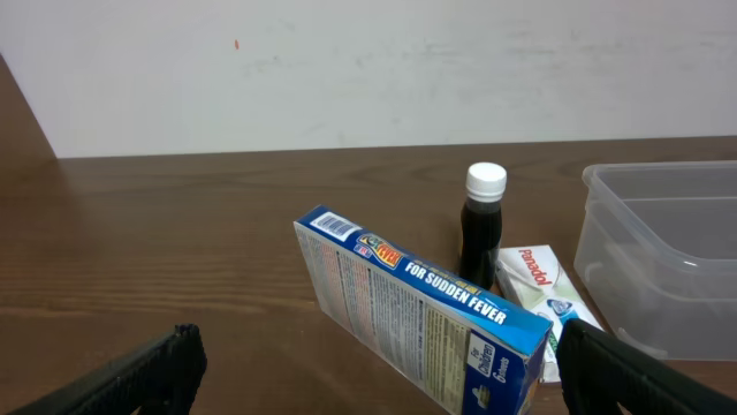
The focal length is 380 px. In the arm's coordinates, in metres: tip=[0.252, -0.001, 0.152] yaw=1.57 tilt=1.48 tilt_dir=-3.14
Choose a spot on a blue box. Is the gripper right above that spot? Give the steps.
Blue box: at (454, 336)
Where the gripper would land: below the picture
Offset right in the picture: about 0.043 m
Offset up in the picture: about 0.070 m
Picture right, in the arm's axes = (cos(yaw), sin(yaw)) = (cos(1.57), sin(1.57)) = (0.001, 1.000)
Picture up, in the arm's axes = (-sin(yaw), cos(yaw)) = (-1.000, 0.001)
Move = offset right * picture right + offset up * picture up = 0.043 * (0.001, 1.000) + 0.070 * (-1.000, 0.001) = (-0.070, 0.043) m
Target = tip + move = (0.252, -0.001) + (-0.070, 0.043) = (0.182, 0.042) m
Distance to move = sqrt((-0.070)^2 + 0.043^2) = 0.082 m
Lined up (within 0.02 m)? 0.082 >= 0.02, so no
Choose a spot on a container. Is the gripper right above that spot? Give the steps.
Container: at (656, 254)
Where the gripper would land: below the picture
Offset right in the picture: about 0.172 m
Offset up in the picture: about 0.114 m
Picture right, in the arm's axes = (cos(yaw), sin(yaw)) = (cos(1.57), sin(1.57)) = (0.001, 1.000)
Picture up, in the arm's axes = (-sin(yaw), cos(yaw)) = (-1.000, 0.001)
Move = offset right * picture right + offset up * picture up = 0.172 * (0.001, 1.000) + 0.114 * (-1.000, 0.001) = (-0.114, 0.172) m
Target = tip + move = (0.252, -0.001) + (-0.114, 0.172) = (0.138, 0.171) m
Distance to move = sqrt((-0.114)^2 + 0.172^2) = 0.206 m
Lined up (within 0.02 m)? 0.206 >= 0.02, so no
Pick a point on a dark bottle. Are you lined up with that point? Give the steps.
Dark bottle: at (485, 180)
Where the gripper would land: below the picture
Offset right in the picture: about 0.085 m
Offset up in the picture: about 0.187 m
Picture right, in the arm's axes = (cos(yaw), sin(yaw)) = (cos(1.57), sin(1.57)) = (0.001, 1.000)
Picture up, in the arm's axes = (-sin(yaw), cos(yaw)) = (-1.000, 0.001)
Move = offset right * picture right + offset up * picture up = 0.085 * (0.001, 1.000) + 0.187 * (-1.000, 0.001) = (-0.187, 0.085) m
Target = tip + move = (0.252, -0.001) + (-0.187, 0.085) = (0.065, 0.084) m
Distance to move = sqrt((-0.187)^2 + 0.085^2) = 0.205 m
Lined up (within 0.02 m)? 0.205 >= 0.02, so no
